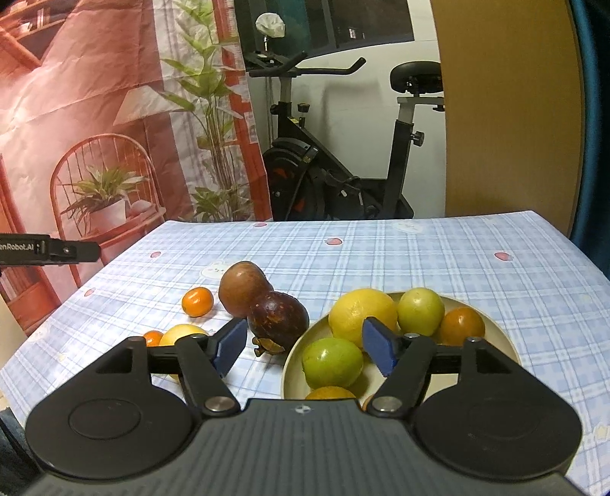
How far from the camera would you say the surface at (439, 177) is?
Roughly 1.143 meters from the viewpoint.
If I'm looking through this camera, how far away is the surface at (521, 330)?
Depth: 0.225 meters.
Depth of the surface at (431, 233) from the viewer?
Roughly 0.437 meters.
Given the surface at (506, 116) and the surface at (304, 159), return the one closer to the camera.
The surface at (506, 116), I think.
